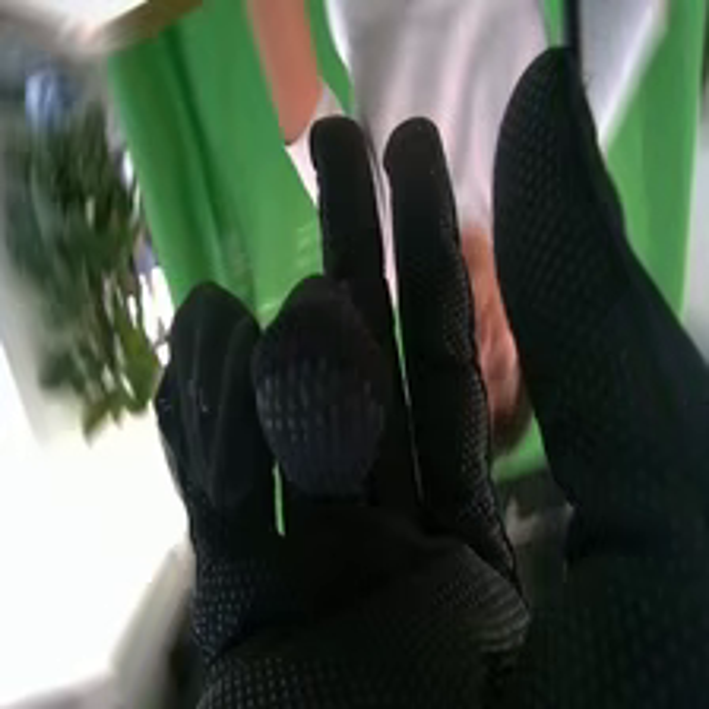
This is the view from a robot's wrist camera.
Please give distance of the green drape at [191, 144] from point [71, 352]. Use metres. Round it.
Roughly 1.9 m.
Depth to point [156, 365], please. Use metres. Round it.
Roughly 2.8 m.
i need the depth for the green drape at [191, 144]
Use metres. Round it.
Roughly 1.4 m.
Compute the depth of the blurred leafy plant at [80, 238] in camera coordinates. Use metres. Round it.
Roughly 2.5 m.
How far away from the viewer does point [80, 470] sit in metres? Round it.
Roughly 2.5 m.
